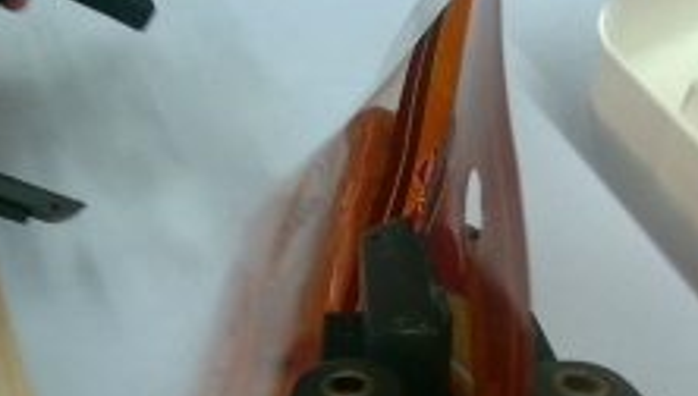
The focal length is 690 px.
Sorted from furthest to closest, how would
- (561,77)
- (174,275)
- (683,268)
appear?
(561,77)
(174,275)
(683,268)

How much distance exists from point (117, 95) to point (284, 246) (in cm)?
13.6

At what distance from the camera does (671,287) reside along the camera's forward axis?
0.287 m

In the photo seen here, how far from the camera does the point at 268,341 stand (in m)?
0.296

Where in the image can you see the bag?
[451, 174]

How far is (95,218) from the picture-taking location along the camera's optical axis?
1.105 feet

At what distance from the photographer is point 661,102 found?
26.9cm

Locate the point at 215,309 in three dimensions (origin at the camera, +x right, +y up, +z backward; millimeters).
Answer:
(-60, -50, -306)

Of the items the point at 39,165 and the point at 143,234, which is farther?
the point at 39,165

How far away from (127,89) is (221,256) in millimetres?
120

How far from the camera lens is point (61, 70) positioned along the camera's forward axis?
0.387 meters

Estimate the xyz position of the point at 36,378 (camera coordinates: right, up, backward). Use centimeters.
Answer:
(-13.8, -8.0, -29.8)

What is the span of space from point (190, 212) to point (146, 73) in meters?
0.095

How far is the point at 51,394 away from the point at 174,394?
0.181 feet

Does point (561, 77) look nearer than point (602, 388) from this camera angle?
No

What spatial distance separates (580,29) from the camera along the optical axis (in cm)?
36.5

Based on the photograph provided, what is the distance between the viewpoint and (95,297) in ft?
1.034

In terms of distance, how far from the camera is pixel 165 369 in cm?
29.4
